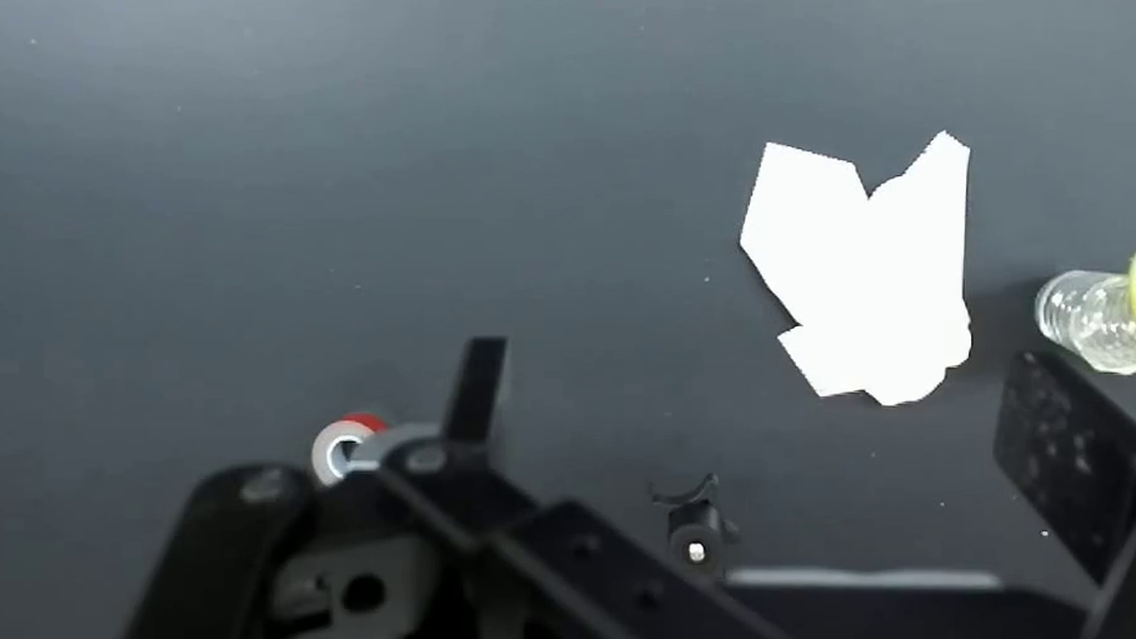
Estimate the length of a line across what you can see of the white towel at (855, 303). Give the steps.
Actual size ≈ 14.9 cm
Opposite edges: (854, 166), (856, 392)
Size in the image = √((856 - 854)² + (392 - 166)²) = 226 px
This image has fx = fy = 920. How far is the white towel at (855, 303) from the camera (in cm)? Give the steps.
Distance = focal length · actual size / size in the image = 920 · 14.9 / 226 = 60.7 cm
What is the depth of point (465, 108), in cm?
61.5
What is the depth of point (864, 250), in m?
0.595
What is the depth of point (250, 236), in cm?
64.1
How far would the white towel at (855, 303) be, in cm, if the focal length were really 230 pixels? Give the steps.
Distance = focal length · actual size / size in the image = 230 · 14.9 / 226 = 15.2 cm
